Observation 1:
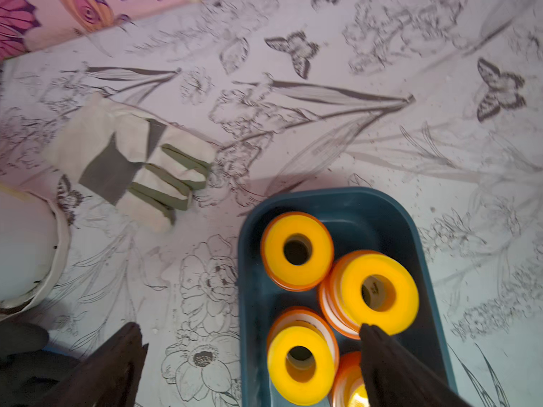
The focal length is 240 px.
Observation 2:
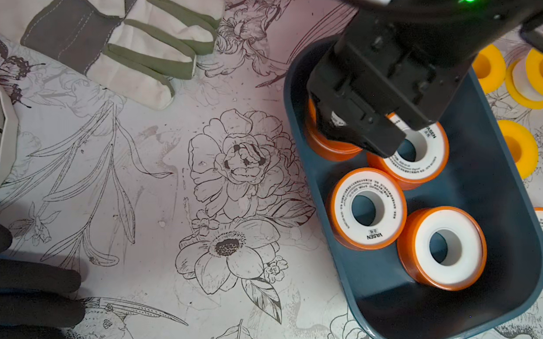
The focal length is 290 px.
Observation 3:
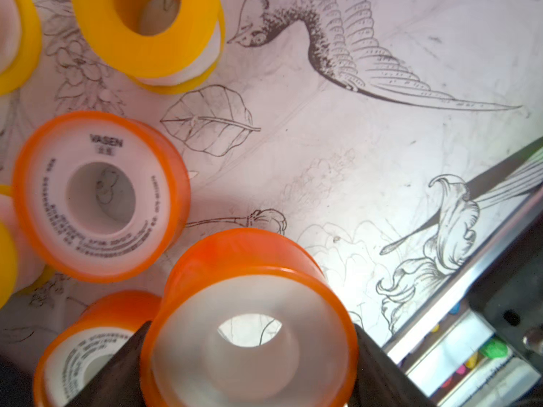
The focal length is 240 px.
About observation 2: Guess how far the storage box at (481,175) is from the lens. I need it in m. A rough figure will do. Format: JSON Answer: {"estimate_m": 0.26}
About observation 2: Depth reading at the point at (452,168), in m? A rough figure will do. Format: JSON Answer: {"estimate_m": 0.29}
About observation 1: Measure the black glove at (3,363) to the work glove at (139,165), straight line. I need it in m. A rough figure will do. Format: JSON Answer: {"estimate_m": 0.27}
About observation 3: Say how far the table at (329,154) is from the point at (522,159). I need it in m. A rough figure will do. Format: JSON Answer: {"estimate_m": 0.11}
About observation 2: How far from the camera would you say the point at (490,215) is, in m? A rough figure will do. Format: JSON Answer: {"estimate_m": 0.26}
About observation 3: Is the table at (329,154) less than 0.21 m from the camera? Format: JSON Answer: {"estimate": true}
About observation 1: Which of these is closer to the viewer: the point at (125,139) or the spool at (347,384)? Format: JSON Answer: {"estimate": "spool at (347,384)"}
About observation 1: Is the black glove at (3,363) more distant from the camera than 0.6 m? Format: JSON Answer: {"estimate": false}
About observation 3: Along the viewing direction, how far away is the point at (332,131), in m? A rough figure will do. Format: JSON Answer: {"estimate_m": 0.13}
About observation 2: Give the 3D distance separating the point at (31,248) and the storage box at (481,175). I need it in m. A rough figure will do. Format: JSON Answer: {"estimate_m": 0.42}
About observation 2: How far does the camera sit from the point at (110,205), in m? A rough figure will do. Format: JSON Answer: {"estimate_m": 0.29}
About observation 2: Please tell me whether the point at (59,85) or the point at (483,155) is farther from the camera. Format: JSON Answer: {"estimate": "point at (59,85)"}
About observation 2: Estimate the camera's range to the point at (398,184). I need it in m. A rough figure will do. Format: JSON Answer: {"estimate_m": 0.28}
